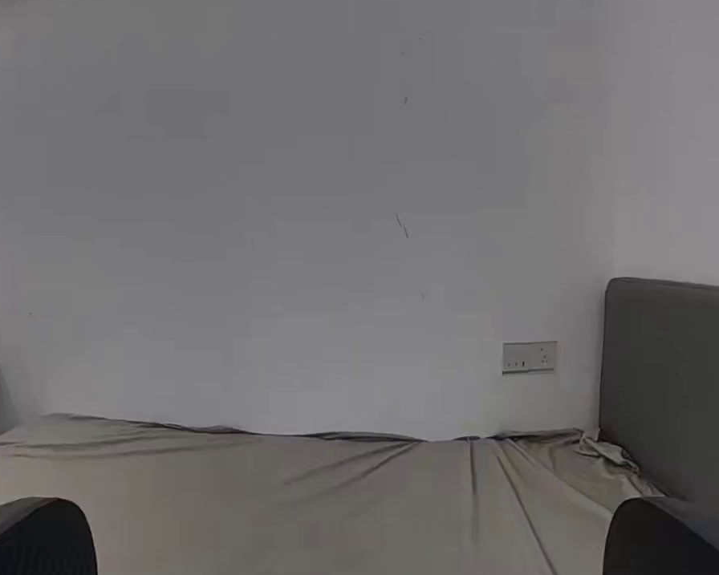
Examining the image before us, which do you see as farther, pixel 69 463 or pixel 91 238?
pixel 91 238

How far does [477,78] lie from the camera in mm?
1298

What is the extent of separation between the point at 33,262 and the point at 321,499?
136.7 centimetres

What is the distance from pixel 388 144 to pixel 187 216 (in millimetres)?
676

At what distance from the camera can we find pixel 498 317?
1342mm

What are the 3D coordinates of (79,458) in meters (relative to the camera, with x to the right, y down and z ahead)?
(-0.842, 0.515, 1.142)

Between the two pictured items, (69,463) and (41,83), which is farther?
(41,83)

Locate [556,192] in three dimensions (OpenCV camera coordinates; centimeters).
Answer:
(60.6, -29.1, 130.4)

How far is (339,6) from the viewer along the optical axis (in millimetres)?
1308

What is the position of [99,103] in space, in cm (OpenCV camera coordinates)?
(-93.3, -66.8, 138.3)

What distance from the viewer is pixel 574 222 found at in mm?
1305

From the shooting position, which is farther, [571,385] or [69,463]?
[571,385]

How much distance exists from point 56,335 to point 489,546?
1.584 m

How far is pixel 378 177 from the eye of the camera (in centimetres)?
134.1

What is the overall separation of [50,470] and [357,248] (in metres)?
1.131

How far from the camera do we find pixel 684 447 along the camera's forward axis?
818 mm

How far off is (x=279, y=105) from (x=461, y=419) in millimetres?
1140

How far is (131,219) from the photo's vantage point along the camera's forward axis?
55.30 inches

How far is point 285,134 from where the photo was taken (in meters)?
1.350

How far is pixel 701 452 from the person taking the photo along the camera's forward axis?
0.751m

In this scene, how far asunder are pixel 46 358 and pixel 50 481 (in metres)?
0.668
